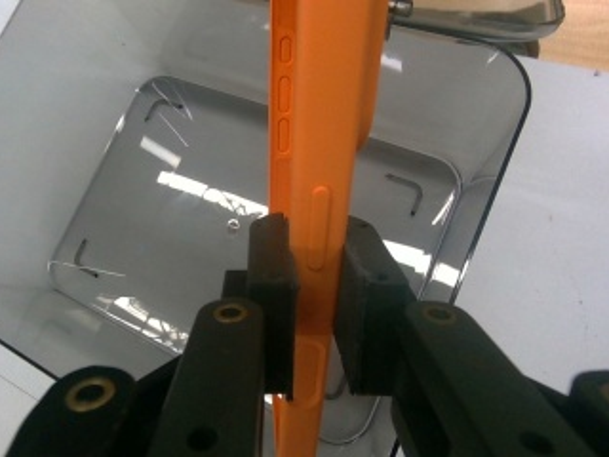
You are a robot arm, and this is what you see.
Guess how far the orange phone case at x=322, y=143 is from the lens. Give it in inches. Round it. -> Roughly 3 inches from the viewpoint.
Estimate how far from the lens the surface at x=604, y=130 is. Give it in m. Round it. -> 0.23 meters from the camera.
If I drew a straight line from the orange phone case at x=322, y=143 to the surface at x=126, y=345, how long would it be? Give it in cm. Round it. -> Best guess: 22 centimeters.
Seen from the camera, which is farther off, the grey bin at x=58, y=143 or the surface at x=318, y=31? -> Farther: the grey bin at x=58, y=143
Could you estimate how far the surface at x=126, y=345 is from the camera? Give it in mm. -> Close to 244 millimeters.
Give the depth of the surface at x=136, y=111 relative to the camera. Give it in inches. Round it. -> About 11 inches from the camera.
